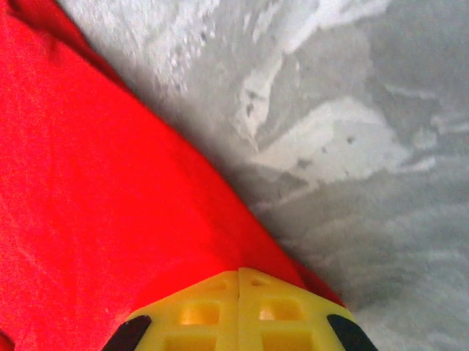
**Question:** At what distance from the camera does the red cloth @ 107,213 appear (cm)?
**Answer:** 12.0 centimeters

